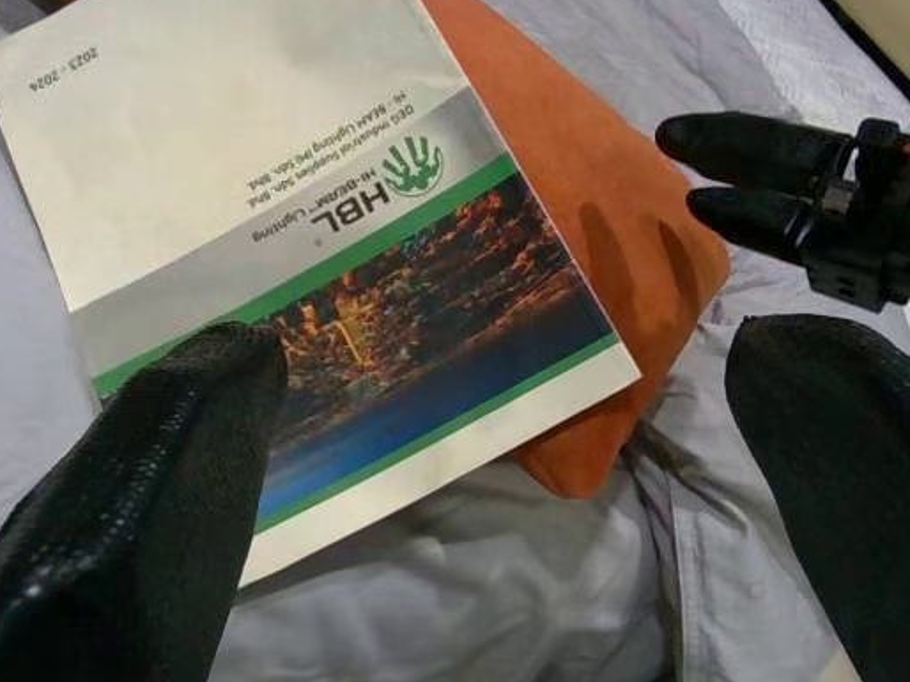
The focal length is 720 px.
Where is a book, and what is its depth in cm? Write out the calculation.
Pixel: (250, 135)
Opposite edges: (80, 339), (480, 104)
Span in the image = sqrt((480 - 80)**2 + (339 - 104)**2) = 464 px
Actual span ~ 19.5 cm
Depth = focal length * actual span / span in the image = 720 * 19.5 / 464 = 30.3 cm
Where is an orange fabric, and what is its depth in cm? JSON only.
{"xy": [608, 188], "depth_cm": 35.2}
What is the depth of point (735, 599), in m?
0.395
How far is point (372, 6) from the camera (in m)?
0.308
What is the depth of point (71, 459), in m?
0.067
